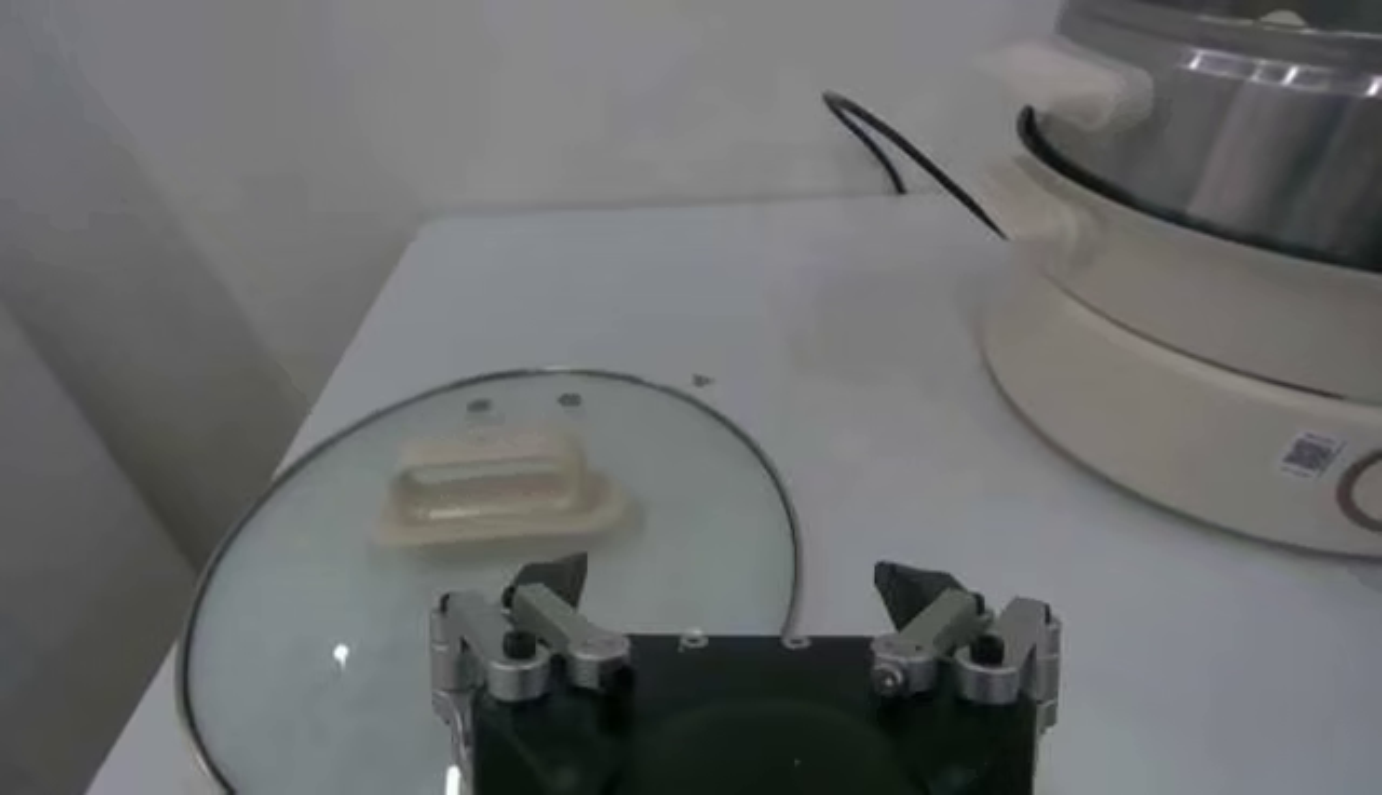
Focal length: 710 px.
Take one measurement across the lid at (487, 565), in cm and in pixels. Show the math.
Physical span ~ 27.6 cm
Edges: (183, 711), (750, 440)
Span in pixels = sqrt((750 - 183)**2 + (711 - 440)**2) = 628 px
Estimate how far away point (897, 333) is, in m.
0.481
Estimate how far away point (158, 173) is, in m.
0.599
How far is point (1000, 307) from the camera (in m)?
0.425
